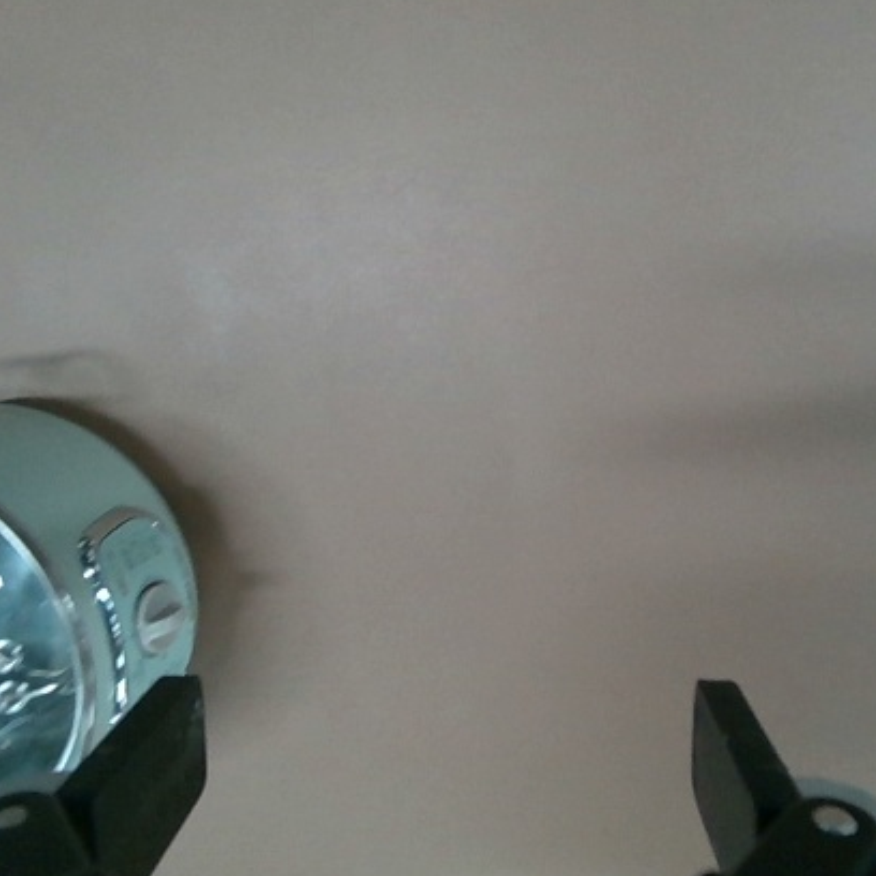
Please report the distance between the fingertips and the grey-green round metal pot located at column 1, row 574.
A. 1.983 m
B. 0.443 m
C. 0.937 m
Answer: B
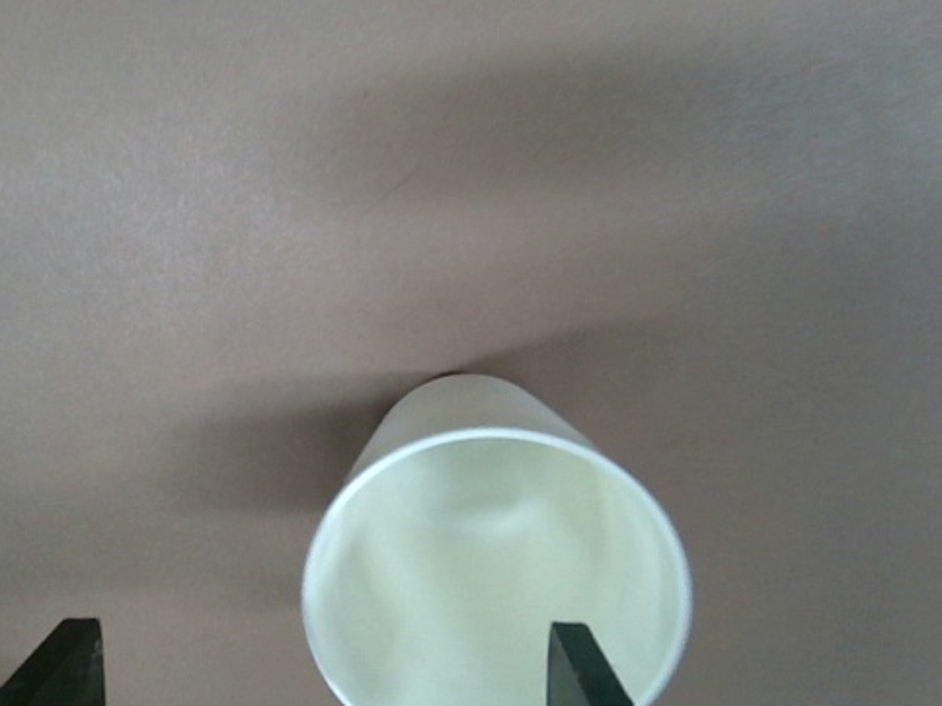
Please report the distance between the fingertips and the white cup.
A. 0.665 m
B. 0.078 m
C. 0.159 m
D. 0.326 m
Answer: B
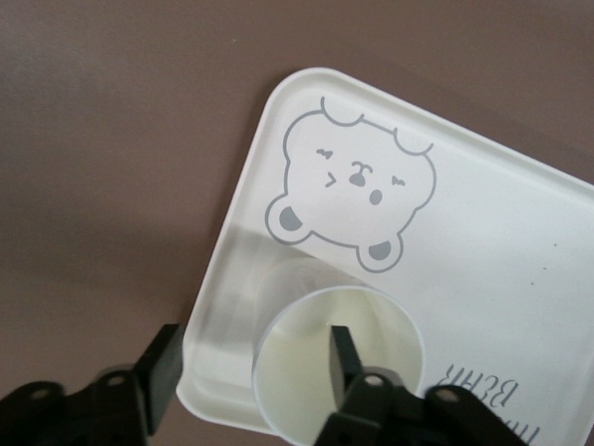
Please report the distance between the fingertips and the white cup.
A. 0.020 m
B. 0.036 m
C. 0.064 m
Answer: B
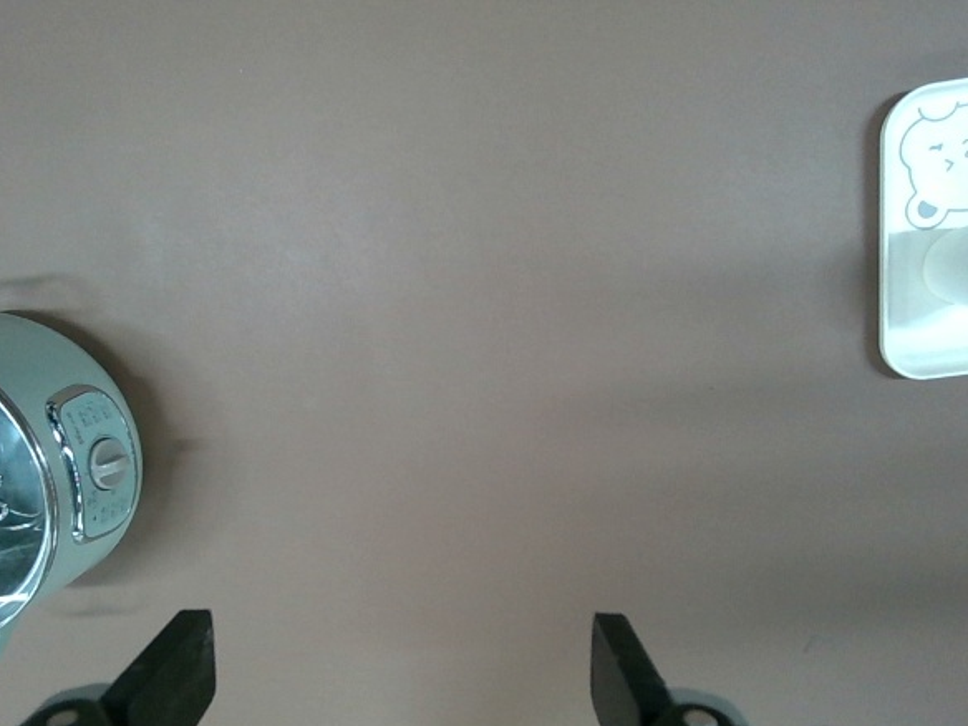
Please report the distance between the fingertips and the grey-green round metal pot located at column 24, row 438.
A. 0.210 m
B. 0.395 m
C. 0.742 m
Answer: B
